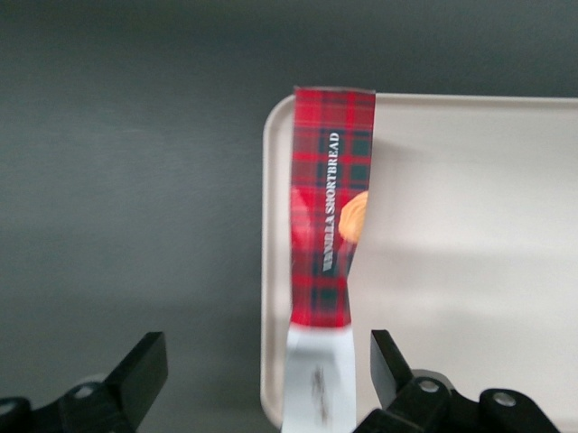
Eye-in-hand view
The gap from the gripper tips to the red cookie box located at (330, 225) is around 2.4 inches.
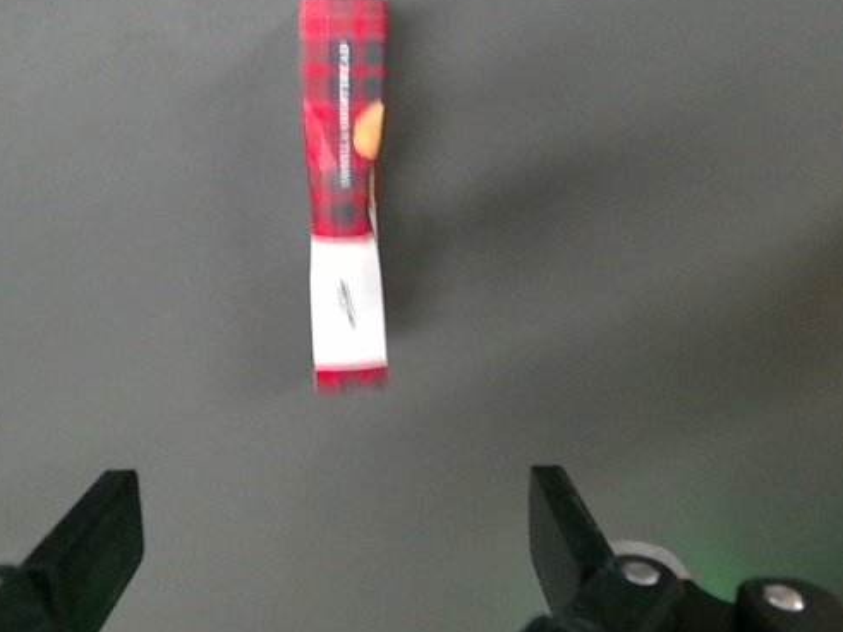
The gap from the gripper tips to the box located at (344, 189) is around 7.8 inches.
